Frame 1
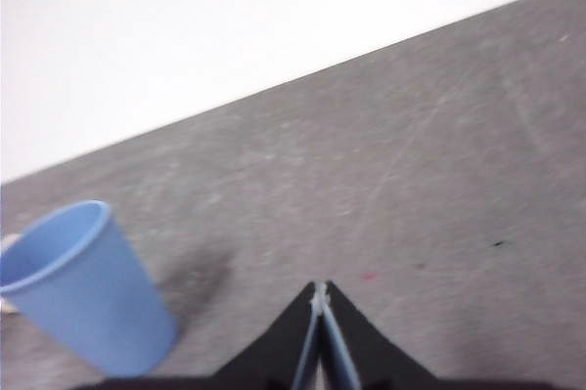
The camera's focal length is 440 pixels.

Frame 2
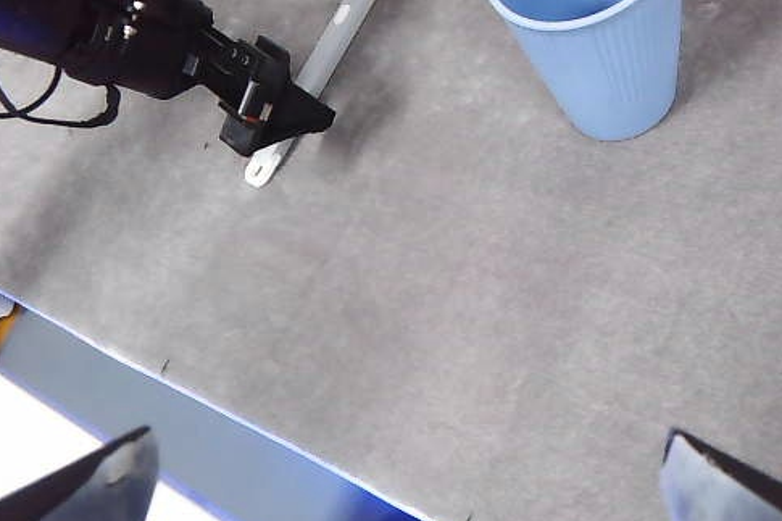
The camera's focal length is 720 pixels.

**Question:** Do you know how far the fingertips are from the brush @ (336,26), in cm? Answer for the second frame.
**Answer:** Looks like 40.4 centimeters.

